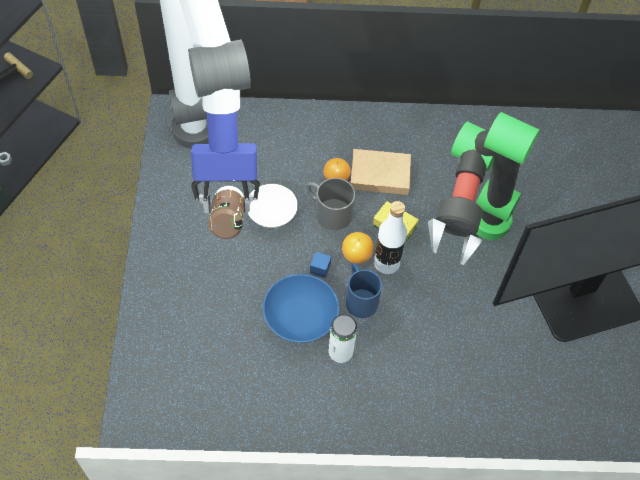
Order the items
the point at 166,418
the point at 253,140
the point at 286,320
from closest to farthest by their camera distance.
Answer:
the point at 166,418
the point at 286,320
the point at 253,140

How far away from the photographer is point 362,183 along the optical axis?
2.127 metres

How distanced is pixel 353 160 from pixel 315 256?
0.952 feet

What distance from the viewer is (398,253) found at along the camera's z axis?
77.34 inches

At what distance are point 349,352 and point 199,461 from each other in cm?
39.7

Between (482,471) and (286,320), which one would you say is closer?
(482,471)

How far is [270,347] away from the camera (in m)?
1.931

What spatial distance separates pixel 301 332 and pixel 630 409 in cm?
71.5

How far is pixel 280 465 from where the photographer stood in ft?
5.512

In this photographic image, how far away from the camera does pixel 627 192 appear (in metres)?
2.174

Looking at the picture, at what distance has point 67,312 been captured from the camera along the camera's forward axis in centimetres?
266.8

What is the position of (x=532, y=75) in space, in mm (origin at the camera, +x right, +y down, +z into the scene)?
(541, -419, 2276)

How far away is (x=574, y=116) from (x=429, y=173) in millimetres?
429

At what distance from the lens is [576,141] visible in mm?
2250

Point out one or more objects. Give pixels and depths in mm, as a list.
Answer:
- block (320, 264): 1998 mm
- box (381, 171): 2147 mm

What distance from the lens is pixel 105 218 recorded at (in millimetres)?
2843

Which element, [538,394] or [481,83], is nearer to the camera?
[538,394]

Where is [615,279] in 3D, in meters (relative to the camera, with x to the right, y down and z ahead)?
(0.673, 0.090, 2.035)
